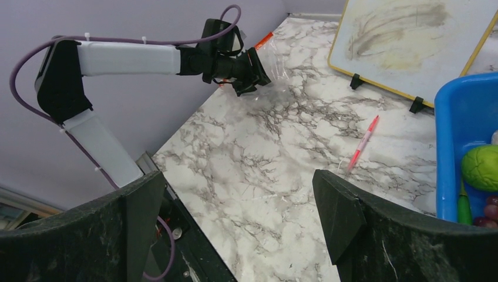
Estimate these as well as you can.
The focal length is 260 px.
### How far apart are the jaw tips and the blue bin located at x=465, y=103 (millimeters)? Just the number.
398

